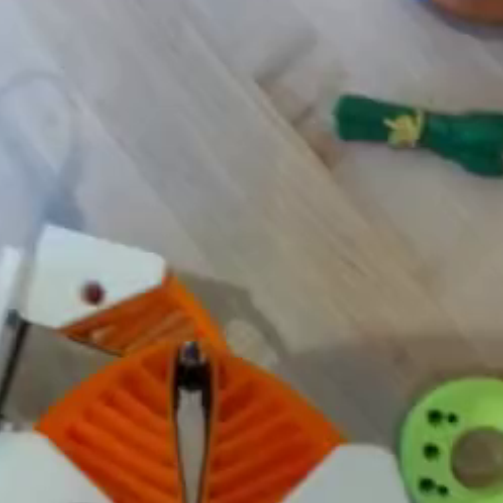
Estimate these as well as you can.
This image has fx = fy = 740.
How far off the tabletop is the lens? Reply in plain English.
It's 454 millimetres up.

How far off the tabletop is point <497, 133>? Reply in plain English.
It's 26 millimetres up.

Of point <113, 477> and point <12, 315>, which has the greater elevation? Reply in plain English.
It's point <113, 477>.

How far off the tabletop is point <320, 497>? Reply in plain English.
Its height is 352 millimetres.

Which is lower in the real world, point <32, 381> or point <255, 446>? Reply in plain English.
It's point <32, 381>.

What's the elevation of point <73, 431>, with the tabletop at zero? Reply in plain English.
It's 346 millimetres up.

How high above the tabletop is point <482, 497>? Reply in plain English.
It's 17 millimetres up.

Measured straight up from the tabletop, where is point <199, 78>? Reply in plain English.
It's 0 millimetres up.

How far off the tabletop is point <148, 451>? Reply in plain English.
It's 346 millimetres up.

